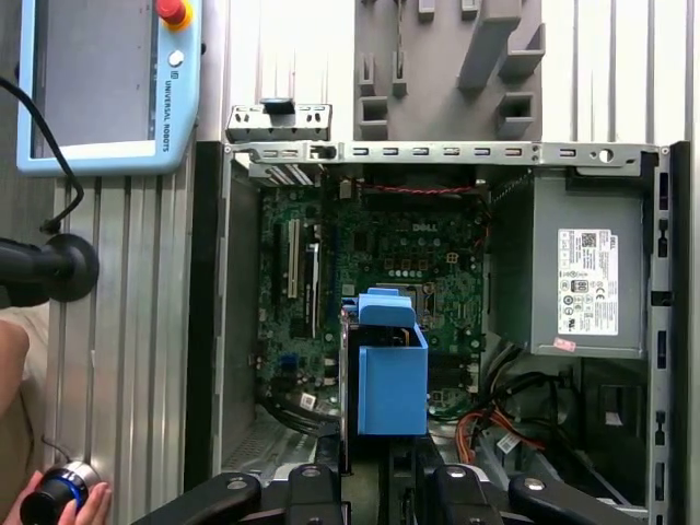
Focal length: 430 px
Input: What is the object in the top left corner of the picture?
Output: It is a robot teach pendant with a light blue frame and a grey screen.
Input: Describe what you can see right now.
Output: You are looking down into an open desktop computer case on a grooved metal table, with your gripper at the bottom edge, a blue part in front of it, and a person's hand on a round knob at the lower left.
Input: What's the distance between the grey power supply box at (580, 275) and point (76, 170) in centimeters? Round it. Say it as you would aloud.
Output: Fifty-four centimetres.
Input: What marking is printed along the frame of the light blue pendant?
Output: It has the words 'UNIVERSAL ROBOTS' printed on it.
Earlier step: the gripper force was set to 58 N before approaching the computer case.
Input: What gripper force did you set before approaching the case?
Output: 58 N
